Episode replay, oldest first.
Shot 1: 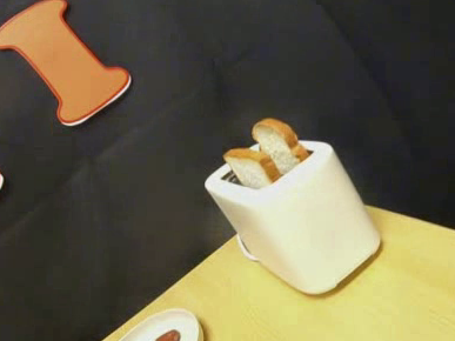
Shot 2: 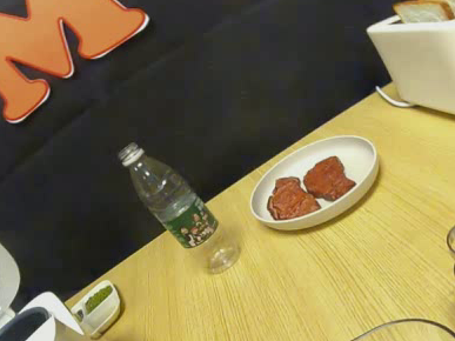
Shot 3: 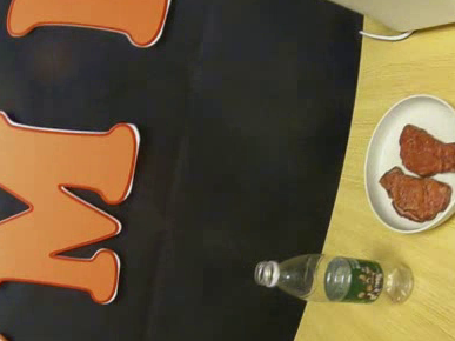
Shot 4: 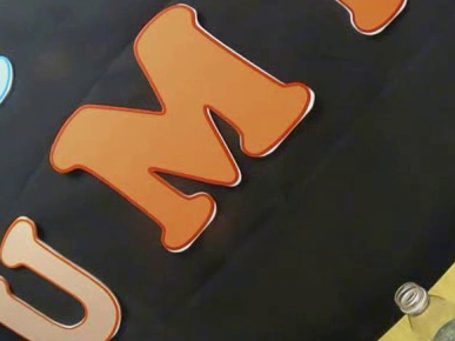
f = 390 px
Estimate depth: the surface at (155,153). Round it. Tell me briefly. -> Roughly 60 centimetres.
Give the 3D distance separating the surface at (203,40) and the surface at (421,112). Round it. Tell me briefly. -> They're about 39 centimetres apart.
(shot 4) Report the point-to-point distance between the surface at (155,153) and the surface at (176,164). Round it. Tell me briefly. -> 4 centimetres
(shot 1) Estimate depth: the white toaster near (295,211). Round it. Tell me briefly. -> 37 centimetres or so.
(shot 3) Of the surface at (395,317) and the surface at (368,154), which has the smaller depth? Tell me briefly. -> the surface at (395,317)
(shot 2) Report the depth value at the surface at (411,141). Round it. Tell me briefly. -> Its depth is about 52 centimetres.
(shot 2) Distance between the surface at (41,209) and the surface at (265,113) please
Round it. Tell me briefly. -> That's roughly 55 centimetres.
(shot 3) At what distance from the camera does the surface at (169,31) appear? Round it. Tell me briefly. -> Maybe 65 centimetres.
